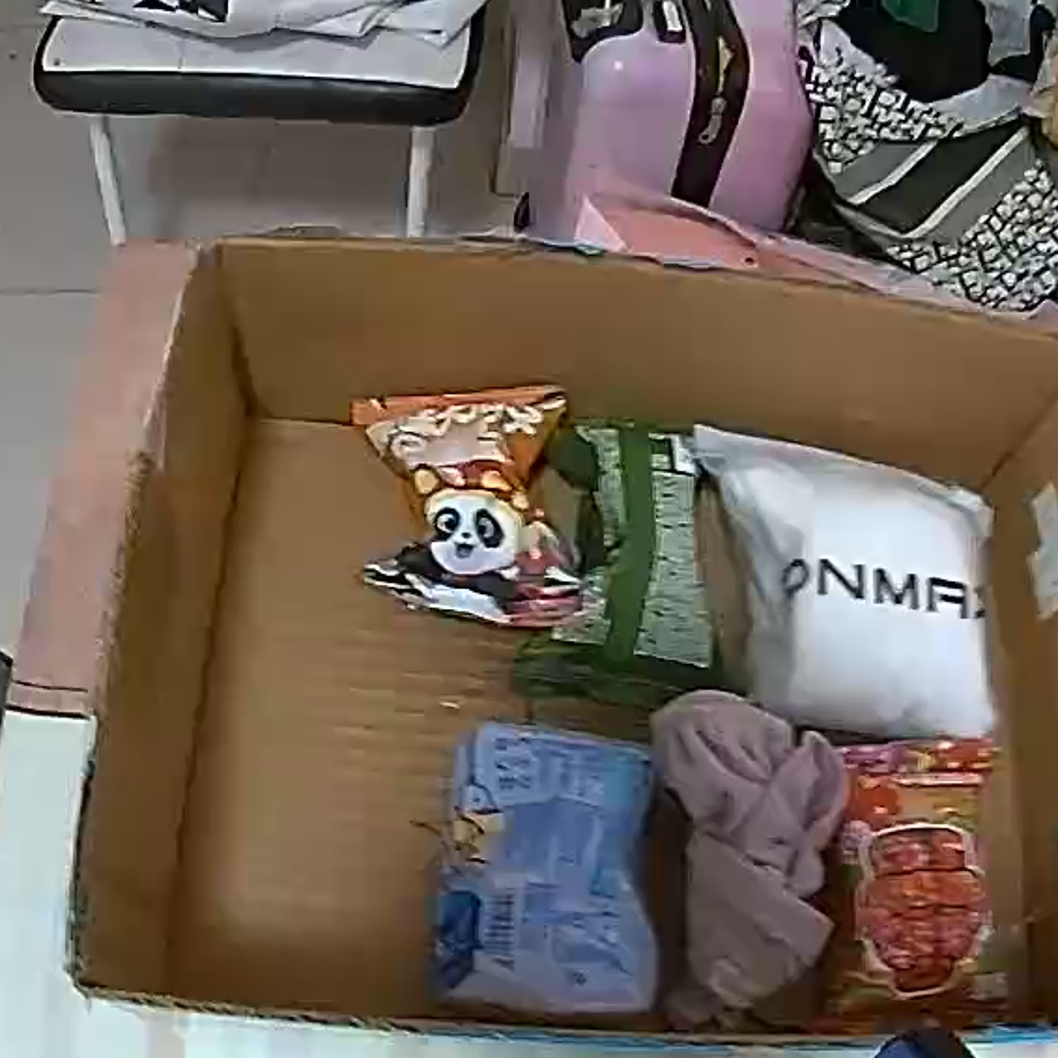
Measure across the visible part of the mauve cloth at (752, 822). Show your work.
True span ≈ 10.0 cm
Opposite edges: (745, 699), (763, 998)
Span in the image = √((763 − 745)² + (998 − 699)²) = 300 px
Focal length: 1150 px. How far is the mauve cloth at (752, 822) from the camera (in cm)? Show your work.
Depth = focal length × true span ÷ span in the image = 1150 × 10.0 ÷ 300 = 38.3 cm
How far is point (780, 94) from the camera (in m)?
0.910
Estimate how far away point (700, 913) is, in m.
0.369
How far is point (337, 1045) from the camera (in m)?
0.390
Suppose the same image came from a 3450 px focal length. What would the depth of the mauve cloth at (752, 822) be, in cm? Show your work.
Depth = focal length × true span ÷ span in the image = 3450 × 10.0 ÷ 300 = 115.0 cm
